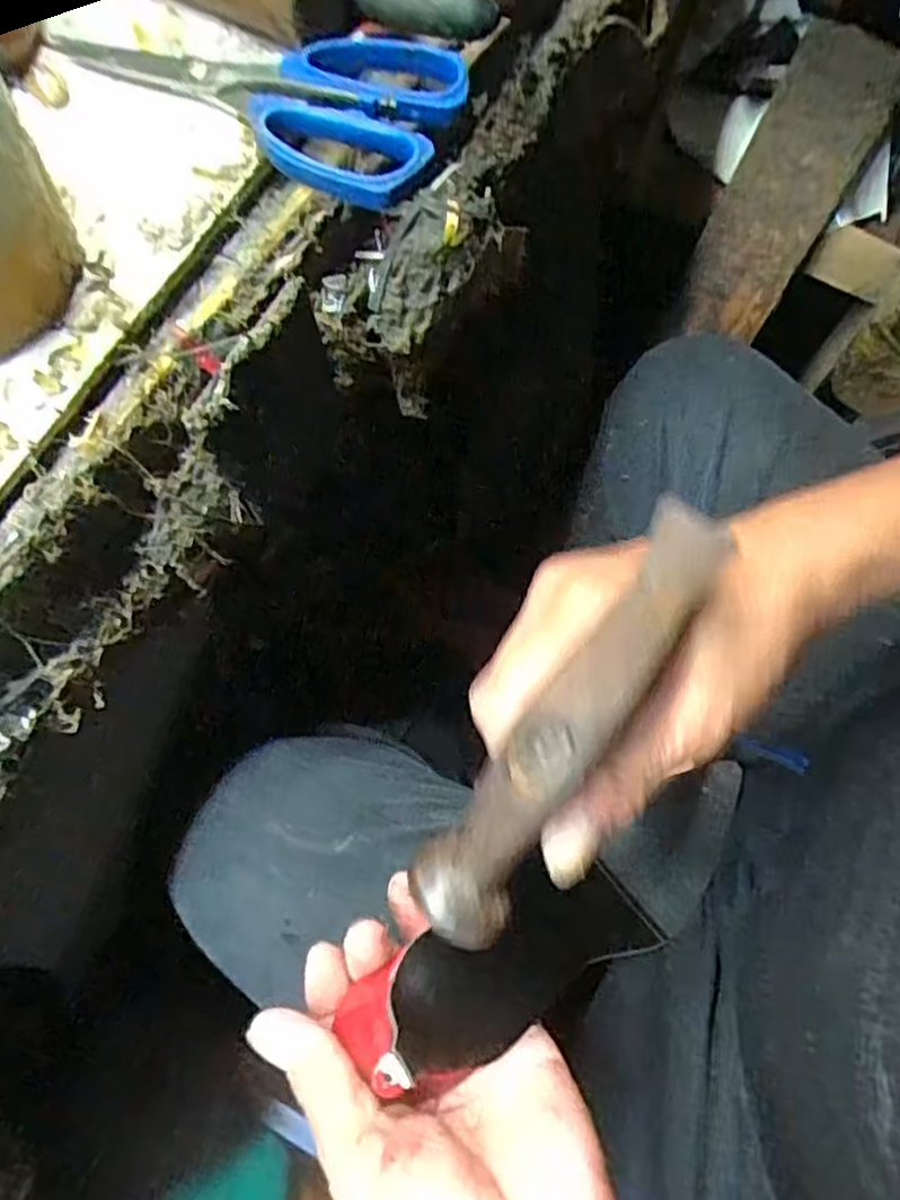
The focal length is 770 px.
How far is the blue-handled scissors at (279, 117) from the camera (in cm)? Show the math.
Edges: (53, 49), (458, 54)
Actual size parallel to the image plane ≈ 16.8 cm
Size in pixels = √((458 − 53)² + (54 − 49)²) = 405 px
Depth = focal length × actual size / size in pixels = 770 × 16.8 / 405 = 31.9 cm
